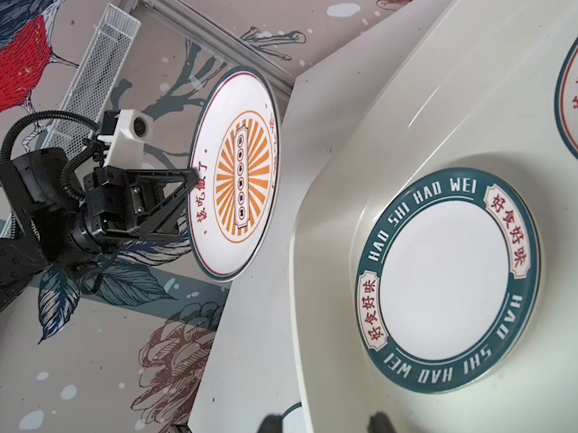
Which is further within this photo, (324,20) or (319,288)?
(324,20)

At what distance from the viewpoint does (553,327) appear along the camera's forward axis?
0.807 feet

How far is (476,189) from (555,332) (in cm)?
11.7

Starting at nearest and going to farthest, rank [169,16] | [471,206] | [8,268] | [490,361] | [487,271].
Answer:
[490,361] < [487,271] < [471,206] < [8,268] < [169,16]

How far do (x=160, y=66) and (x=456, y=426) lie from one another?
77.2cm

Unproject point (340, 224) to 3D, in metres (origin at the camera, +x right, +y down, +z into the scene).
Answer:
(0.063, 0.008, 0.445)

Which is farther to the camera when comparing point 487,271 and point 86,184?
point 86,184

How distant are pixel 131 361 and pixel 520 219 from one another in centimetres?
72.9

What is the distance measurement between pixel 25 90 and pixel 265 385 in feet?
2.002

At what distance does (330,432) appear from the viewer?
0.979 ft

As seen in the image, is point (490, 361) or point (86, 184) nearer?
point (490, 361)

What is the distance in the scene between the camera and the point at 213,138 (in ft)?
1.292

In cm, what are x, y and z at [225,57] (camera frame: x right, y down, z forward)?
(-13.3, -32.5, 84.1)

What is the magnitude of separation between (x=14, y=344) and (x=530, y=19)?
84.2cm

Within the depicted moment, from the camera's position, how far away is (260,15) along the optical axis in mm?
734

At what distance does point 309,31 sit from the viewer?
2.360 ft

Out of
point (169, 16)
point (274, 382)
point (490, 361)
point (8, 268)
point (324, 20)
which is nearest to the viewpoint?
point (490, 361)

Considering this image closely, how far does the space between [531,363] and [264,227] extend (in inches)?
8.58

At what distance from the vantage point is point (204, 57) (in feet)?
2.719

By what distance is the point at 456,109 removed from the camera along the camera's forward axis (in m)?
0.372

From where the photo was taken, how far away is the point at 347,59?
2.199ft

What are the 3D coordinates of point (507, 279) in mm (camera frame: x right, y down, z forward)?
(159, 43, 259)

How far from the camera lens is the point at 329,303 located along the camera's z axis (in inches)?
15.68
